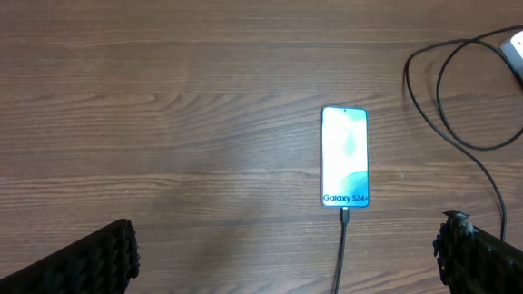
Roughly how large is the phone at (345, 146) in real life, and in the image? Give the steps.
Real size ≈ 15.6 cm
Edges: (345, 107), (345, 206)
Size in the image = 206 - 107 = 99 px
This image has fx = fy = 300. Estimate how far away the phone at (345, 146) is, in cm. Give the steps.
Distance = focal length · real size / size in the image = 300 · 15.6 / 99 = 47.3 cm
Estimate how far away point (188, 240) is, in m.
0.422
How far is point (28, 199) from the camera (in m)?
0.405
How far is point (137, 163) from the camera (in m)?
0.431
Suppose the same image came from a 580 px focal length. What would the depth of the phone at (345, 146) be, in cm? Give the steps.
Distance = focal length · real size / size in the image = 580 · 15.6 / 99 = 91.4 cm
